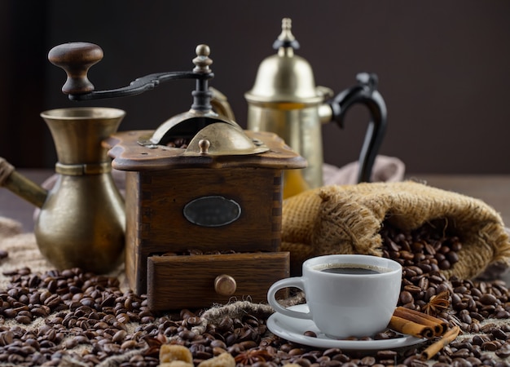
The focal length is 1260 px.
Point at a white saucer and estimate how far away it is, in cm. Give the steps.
Pixel: (323, 340)
Edges: (267, 324), (425, 340)
Apparent size = √((425 − 267)² + (340 − 324)²) = 159 px
Actual size ≈ 11.7 cm
Depth = focal length × actual size ÷ apparent size = 1260 × 11.7 ÷ 159 = 92.7 cm
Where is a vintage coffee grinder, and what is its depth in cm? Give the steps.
Pixel: (193, 194)
Edges: (95, 45), (252, 299)
Apparent size = √((252 − 95)² + (299 − 45)²) = 299 px
Actual size ≈ 24.3 cm
Depth = focal length × actual size ÷ apparent size = 1260 × 24.3 ÷ 299 = 102.4 cm
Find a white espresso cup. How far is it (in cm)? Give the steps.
Pixel: (345, 294)
Edges: (267, 297), (399, 292)
Apparent size = √((399 − 267)² + (297 − 292)²) = 132 px
Actual size ≈ 9.7 cm
Depth = focal length × actual size ÷ apparent size = 1260 × 9.7 ÷ 132 = 92.6 cm
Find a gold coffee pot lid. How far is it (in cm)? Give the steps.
Pixel: (286, 75)
Edges: (283, 18), (290, 107)
Apparent size = √((290 − 283)² + (107 − 18)²) = 89 px
Actual size ≈ 8.9 cm
Depth = focal length × actual size ÷ apparent size = 1260 × 8.9 ÷ 89 = 126.0 cm
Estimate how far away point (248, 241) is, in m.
1.039
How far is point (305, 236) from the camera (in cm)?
112.2
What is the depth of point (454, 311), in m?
1.014
